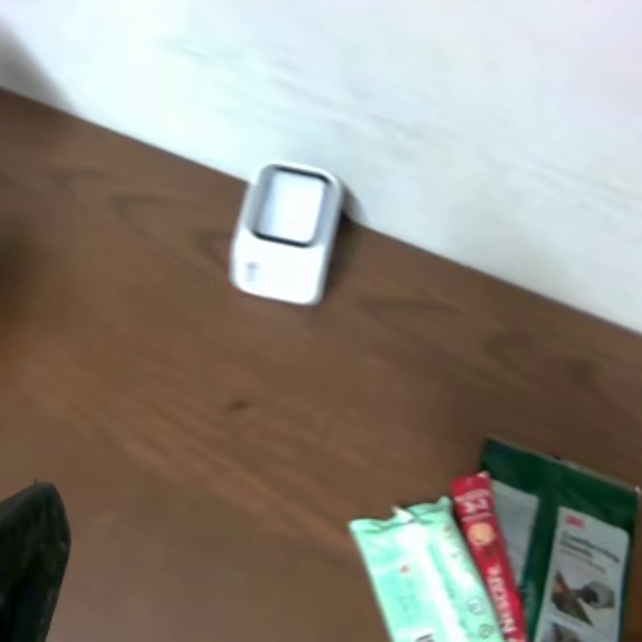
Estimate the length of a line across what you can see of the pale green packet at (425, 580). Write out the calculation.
Actual size ≈ 7.6 cm
Edge pixels: (378, 599), (472, 563)
Apparent size = sqrt((472 - 378)^2 + (599 - 563)^2) = 101 px
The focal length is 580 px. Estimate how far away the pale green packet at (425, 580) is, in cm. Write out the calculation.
Depth = focal length * actual size / apparent size = 580 * 7.6 / 101 = 43.6 cm
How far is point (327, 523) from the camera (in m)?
0.479
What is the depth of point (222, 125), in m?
0.655
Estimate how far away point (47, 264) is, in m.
0.600
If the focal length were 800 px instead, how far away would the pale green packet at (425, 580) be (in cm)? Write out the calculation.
Depth = focal length * actual size / apparent size = 800 * 7.6 / 101 = 60.2 cm
